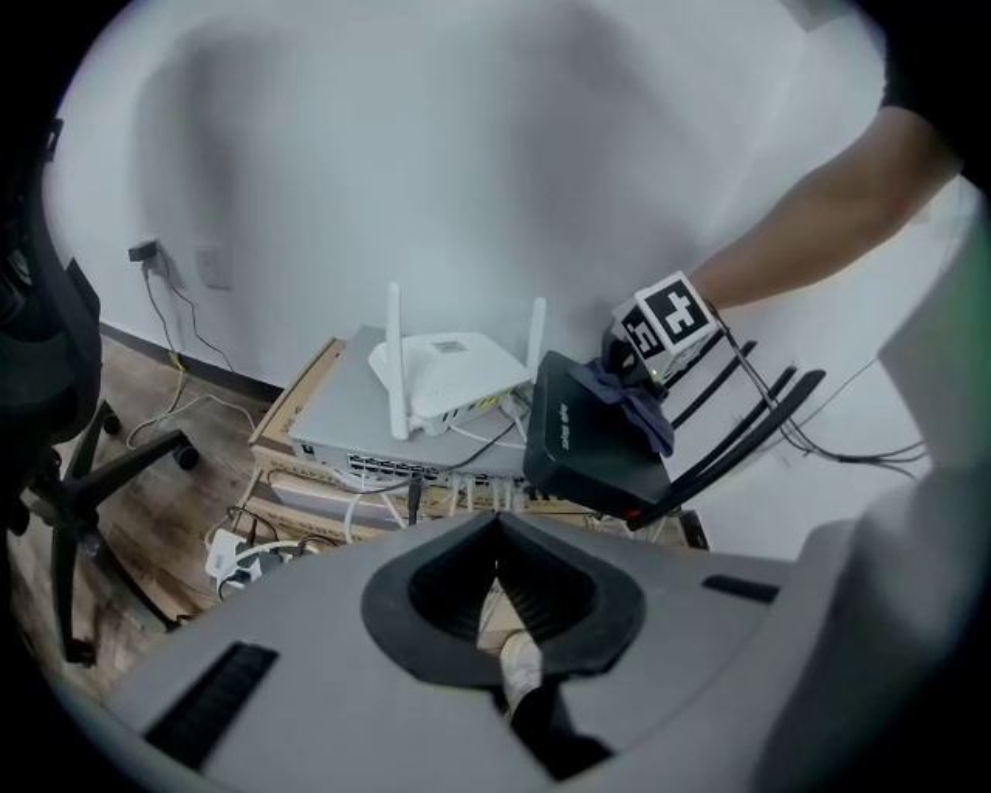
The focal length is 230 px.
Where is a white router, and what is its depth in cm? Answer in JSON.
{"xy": [442, 381], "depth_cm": 22.9}
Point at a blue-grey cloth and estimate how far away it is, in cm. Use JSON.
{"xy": [613, 389], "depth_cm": 33.2}
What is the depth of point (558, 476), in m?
0.20
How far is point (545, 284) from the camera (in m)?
0.35
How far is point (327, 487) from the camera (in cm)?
22.1
